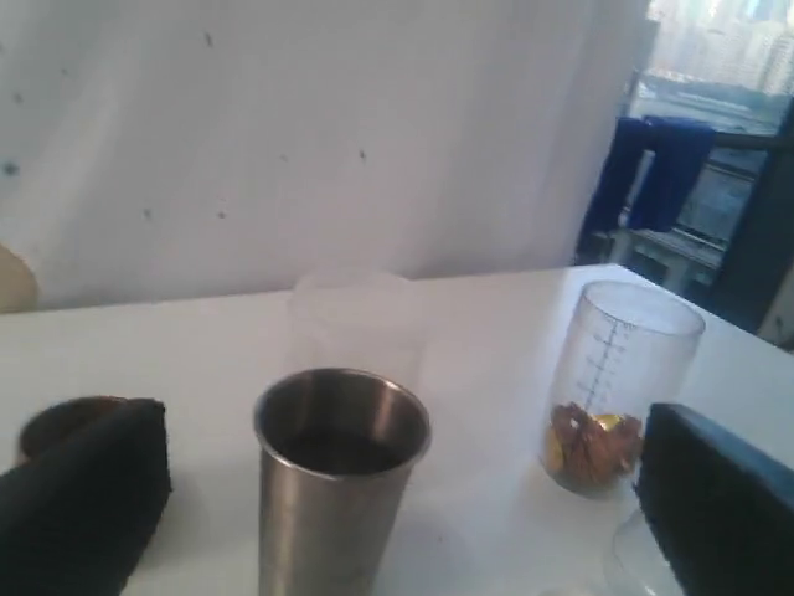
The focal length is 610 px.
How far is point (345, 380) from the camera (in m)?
0.341
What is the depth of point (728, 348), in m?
0.752
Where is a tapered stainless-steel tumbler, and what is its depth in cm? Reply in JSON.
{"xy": [341, 486], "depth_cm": 26.9}
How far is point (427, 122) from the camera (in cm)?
73.0
